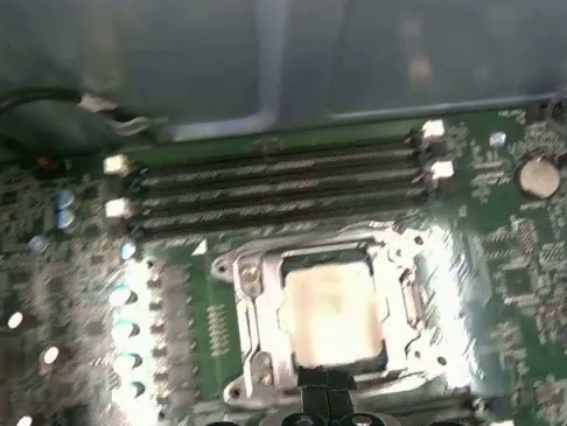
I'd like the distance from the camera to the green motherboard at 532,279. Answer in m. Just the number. 0.222
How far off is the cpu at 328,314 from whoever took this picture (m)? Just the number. 0.207
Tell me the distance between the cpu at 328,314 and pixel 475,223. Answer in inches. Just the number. 3.5
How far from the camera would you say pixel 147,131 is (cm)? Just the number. 22.1
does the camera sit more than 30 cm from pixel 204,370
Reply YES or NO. NO
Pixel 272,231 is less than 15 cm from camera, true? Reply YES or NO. NO
